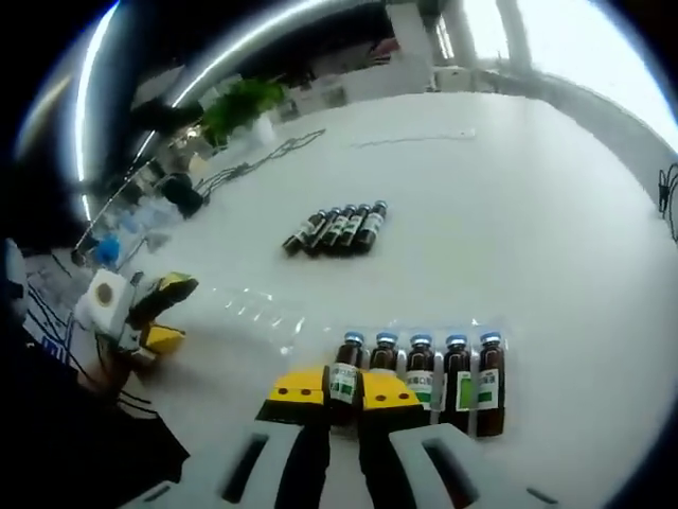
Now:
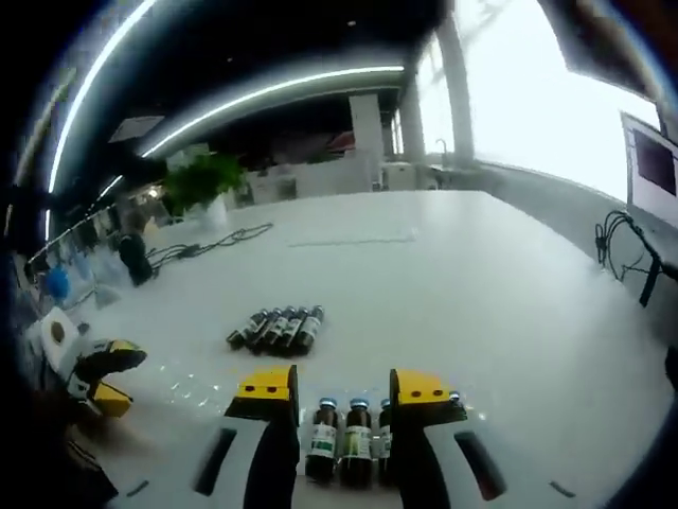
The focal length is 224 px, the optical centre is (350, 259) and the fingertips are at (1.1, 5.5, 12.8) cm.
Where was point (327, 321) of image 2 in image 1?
[389, 217]
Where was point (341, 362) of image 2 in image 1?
[405, 261]
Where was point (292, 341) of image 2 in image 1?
[353, 240]
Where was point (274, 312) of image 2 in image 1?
[333, 211]
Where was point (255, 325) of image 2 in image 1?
[313, 226]
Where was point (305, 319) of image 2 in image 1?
[366, 216]
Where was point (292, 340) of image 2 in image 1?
[353, 239]
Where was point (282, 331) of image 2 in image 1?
[341, 230]
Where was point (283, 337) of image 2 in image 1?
[343, 236]
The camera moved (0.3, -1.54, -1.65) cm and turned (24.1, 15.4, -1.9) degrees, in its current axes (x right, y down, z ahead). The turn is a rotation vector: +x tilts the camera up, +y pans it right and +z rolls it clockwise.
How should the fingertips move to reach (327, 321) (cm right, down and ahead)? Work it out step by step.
In image 1: (389, 217)
Lens distortion: small
Corrected for the turn = (389, 217) rotated by (-24.1, -15.4, 1.9) degrees = (327, 314)
Shift in y = 314 - 321 = -7 px, too small to triangulate
Depth ≈ 26.5 cm
Right of the camera ≈ -2.8 cm
Down from the camera ≈ 7.5 cm
From the fingertips = (right, down, depth) - fingertips = (-2.8, 7.5, 26.5) - (1.1, 5.5, 12.8) = (-3.9, 2.0, 13.7) cm
Between the fingers? no
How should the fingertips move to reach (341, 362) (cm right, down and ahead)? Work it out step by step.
In image 1: (405, 261)
Lens distortion: small
Corrected for the turn = (405, 261) rotated by (-24.1, -15.4, 1.9) degrees = (343, 362)
Shift in x = 343 - 341 = 2 px, too small to triangulate
Depth ≈ 20.6 cm
Right of the camera ≈ -0.9 cm
Down from the camera ≈ 10.1 cm
From the fingertips = (right, down, depth) - fingertips = (-0.9, 10.1, 20.6) - (1.1, 5.5, 12.8) = (-2.0, 4.6, 7.8) cm
Between the fingers? no
